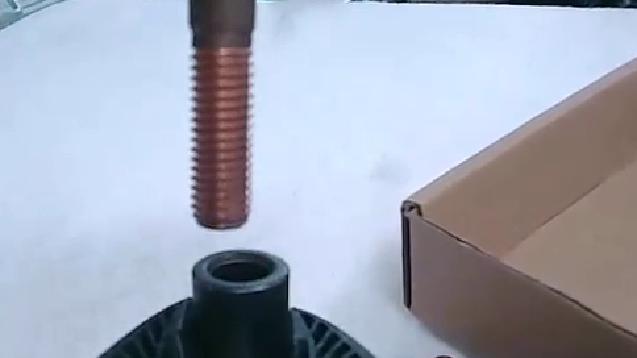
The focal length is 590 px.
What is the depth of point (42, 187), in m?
0.336
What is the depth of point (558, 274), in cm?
21.7
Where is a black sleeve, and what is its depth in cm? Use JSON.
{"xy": [238, 344], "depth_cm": 12.0}
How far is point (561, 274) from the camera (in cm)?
21.7
